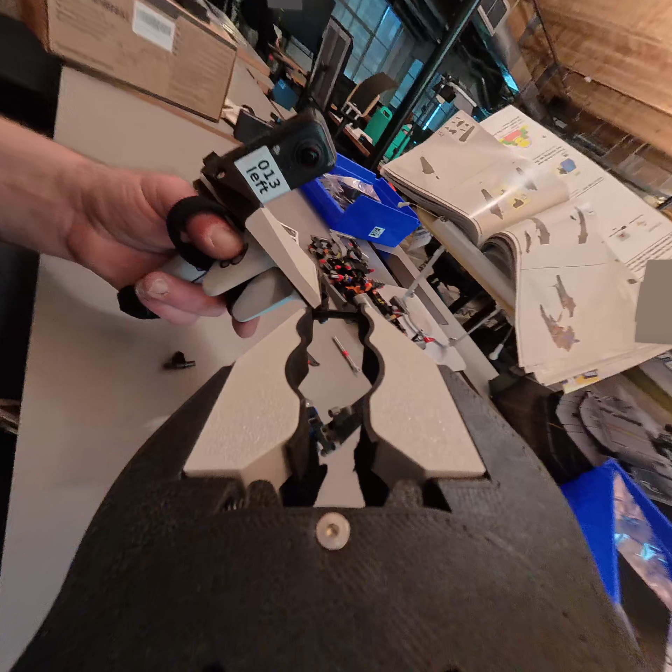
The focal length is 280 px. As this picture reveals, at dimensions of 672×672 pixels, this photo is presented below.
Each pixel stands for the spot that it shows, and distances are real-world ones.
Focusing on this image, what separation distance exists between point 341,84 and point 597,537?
15.703 feet

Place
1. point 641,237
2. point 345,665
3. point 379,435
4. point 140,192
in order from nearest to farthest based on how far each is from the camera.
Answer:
point 345,665 < point 379,435 < point 140,192 < point 641,237

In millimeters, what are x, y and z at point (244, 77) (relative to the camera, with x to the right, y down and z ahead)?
(-381, -1077, 1174)

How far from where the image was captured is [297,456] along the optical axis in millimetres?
73

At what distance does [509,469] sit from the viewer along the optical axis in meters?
0.063

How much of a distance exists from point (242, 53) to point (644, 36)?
481.2 centimetres

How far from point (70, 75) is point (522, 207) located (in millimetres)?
750

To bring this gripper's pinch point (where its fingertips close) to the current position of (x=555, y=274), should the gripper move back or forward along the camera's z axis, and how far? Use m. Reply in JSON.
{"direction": "forward", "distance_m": 0.247}

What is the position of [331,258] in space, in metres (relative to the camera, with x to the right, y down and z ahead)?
(-0.008, -0.137, 0.495)

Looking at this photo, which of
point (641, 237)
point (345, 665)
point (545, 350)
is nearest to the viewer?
point (345, 665)

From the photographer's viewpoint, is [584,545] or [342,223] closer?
[584,545]

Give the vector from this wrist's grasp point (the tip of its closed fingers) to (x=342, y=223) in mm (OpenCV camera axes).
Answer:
(15, -237, 481)

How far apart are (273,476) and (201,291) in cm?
16.5

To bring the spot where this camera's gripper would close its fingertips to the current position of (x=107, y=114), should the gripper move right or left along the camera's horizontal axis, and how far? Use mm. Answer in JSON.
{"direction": "left", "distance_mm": 357}

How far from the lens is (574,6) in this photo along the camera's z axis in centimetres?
366.5

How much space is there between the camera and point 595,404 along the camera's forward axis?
0.449m

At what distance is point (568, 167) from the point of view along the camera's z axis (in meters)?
0.500

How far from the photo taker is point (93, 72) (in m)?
0.496

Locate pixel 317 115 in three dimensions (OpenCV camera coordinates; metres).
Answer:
(-0.014, -0.166, 0.213)

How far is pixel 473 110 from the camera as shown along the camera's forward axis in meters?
2.064

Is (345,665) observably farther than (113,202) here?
No

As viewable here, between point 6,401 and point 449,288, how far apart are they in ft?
10.293

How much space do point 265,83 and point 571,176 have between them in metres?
1.495

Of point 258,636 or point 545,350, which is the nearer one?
point 258,636

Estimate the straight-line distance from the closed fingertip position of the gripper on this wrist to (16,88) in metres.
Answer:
1.053

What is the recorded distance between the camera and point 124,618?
40 millimetres

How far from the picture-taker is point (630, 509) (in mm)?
392
